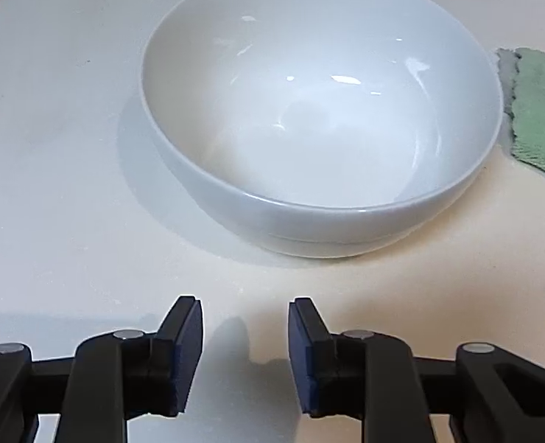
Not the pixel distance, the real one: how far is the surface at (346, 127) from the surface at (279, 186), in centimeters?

5.4 centimeters

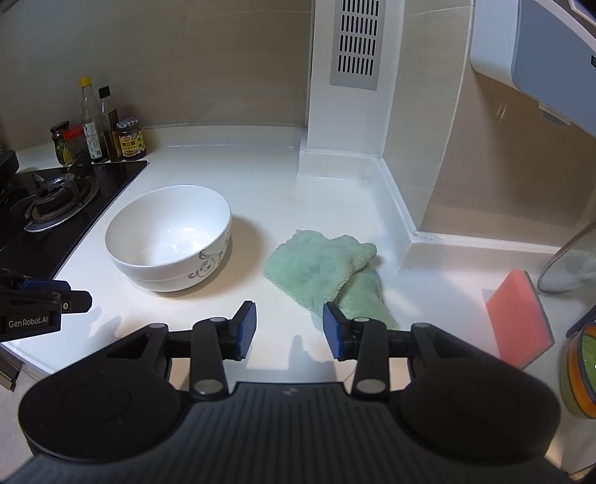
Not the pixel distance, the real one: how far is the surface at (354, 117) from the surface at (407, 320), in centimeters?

35.4 centimeters

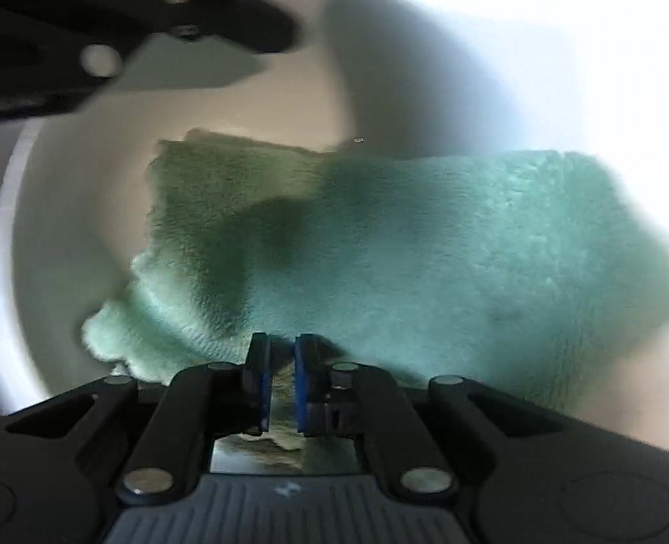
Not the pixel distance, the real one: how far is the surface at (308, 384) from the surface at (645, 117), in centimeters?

22.9 centimeters

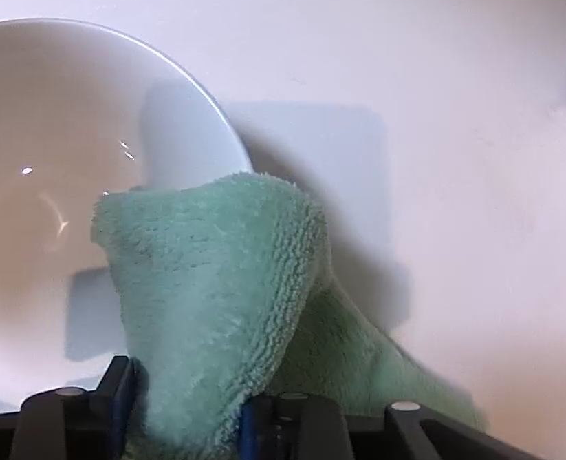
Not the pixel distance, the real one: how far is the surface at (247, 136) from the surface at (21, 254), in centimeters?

10.7 centimeters

